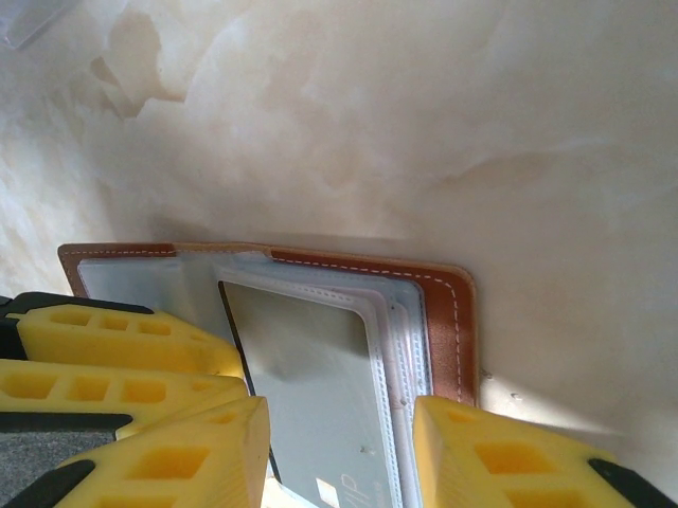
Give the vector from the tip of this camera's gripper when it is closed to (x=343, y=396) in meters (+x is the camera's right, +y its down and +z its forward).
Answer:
(0.001, 0.003, 0.021)

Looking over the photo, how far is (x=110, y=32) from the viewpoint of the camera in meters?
0.126

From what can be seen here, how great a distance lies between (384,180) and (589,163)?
1.60 inches

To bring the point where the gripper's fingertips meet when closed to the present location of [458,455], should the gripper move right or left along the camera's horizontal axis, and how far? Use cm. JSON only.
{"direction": "right", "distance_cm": 1.8}

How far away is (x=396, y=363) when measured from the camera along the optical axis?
0.101 metres

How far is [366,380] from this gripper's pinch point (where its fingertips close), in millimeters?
16

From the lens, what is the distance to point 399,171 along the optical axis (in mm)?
92

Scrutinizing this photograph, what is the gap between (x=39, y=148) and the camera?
0.599 ft

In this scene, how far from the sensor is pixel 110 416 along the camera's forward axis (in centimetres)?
9.0

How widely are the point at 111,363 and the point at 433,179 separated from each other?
106 millimetres

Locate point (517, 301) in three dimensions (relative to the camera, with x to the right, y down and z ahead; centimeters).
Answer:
(3.8, 0.9, 8.8)

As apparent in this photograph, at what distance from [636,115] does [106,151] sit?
161mm

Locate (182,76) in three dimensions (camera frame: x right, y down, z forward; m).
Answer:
(-0.044, -0.051, 0.117)

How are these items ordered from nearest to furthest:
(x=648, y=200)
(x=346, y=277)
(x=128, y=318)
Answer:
(x=648, y=200), (x=346, y=277), (x=128, y=318)

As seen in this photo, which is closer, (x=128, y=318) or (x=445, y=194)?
(x=445, y=194)

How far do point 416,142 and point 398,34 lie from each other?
0.069 feet

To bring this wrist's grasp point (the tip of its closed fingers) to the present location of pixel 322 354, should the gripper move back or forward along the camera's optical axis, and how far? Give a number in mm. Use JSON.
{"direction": "forward", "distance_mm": 19}

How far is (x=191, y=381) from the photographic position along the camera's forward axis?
0.110 m

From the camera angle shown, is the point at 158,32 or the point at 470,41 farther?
the point at 158,32

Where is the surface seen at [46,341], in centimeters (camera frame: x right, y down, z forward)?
(-8.3, 2.4, 11.7)

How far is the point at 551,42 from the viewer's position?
6.8cm

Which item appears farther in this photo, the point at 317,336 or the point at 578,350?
the point at 317,336

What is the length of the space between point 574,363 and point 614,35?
6.1cm

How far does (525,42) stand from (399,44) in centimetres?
2.3

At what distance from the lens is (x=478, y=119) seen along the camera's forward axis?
0.078m

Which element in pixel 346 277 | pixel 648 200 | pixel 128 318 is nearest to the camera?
pixel 648 200

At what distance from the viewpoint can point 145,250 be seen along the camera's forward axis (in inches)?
5.68
